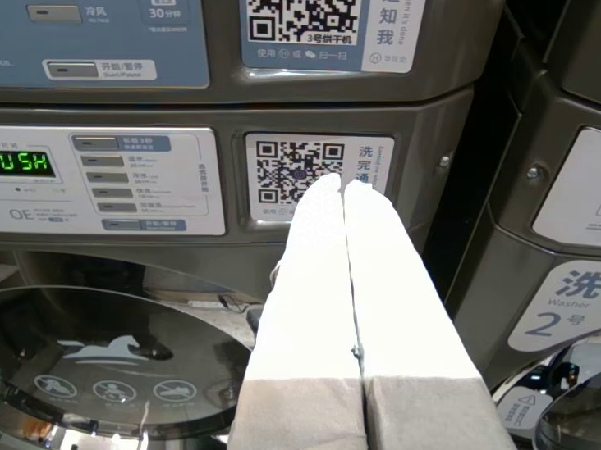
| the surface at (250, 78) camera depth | 31.9 centimetres. |
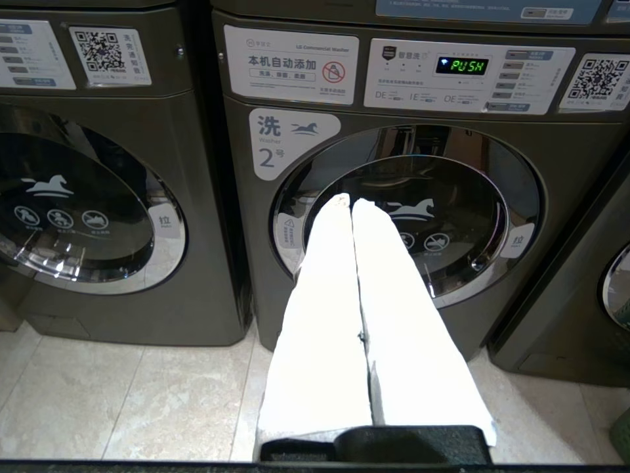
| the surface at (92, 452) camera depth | 109.7 centimetres. |
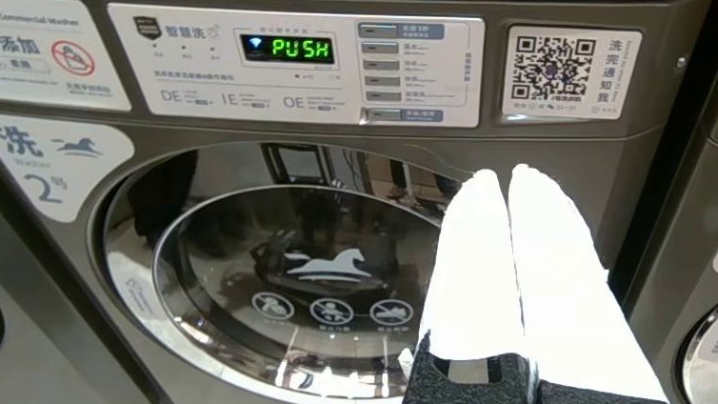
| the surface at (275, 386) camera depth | 90.3 centimetres. |
